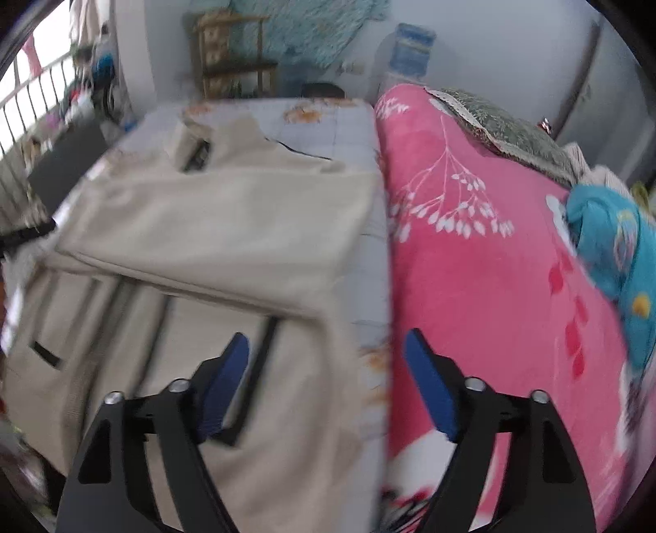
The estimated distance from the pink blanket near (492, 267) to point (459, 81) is 1.802 metres.
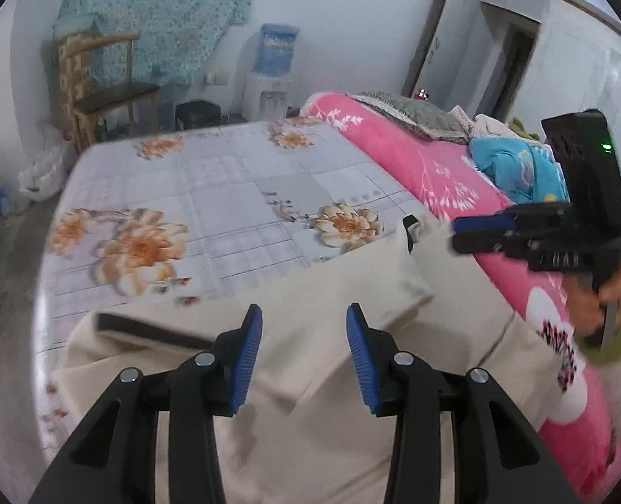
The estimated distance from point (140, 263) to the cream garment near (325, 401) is 0.235 metres.
